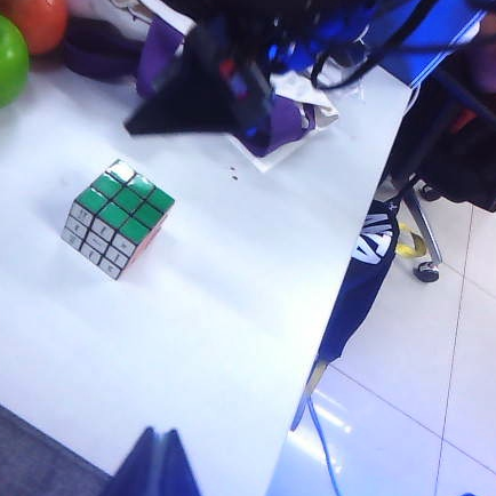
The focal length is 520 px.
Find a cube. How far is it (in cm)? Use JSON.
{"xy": [116, 218], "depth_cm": 37.8}
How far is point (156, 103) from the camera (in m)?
0.303
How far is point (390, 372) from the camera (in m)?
1.422
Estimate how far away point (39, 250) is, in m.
0.403
